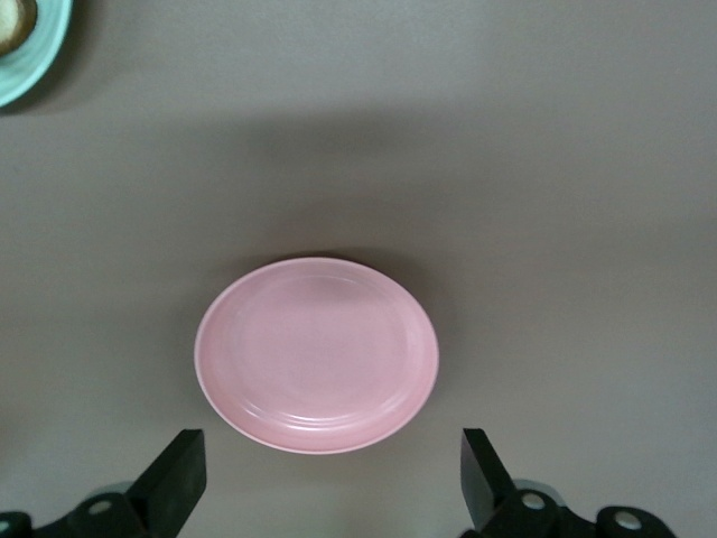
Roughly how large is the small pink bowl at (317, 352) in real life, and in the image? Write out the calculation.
Real span ≈ 19.4 cm
Edges: (195, 355), (437, 355)
Apparent span = 437 - 195 = 242 px
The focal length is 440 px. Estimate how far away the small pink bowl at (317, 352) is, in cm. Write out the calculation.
Distance = focal length * real span / apparent span = 440 * 19.4 / 242 = 35.3 cm
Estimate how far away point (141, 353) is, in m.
0.367
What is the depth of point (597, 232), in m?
0.342
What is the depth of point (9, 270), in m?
0.328
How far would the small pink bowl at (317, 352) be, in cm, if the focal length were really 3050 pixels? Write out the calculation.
Distance = focal length * real span / apparent span = 3050 * 19.4 / 242 = 244.5 cm
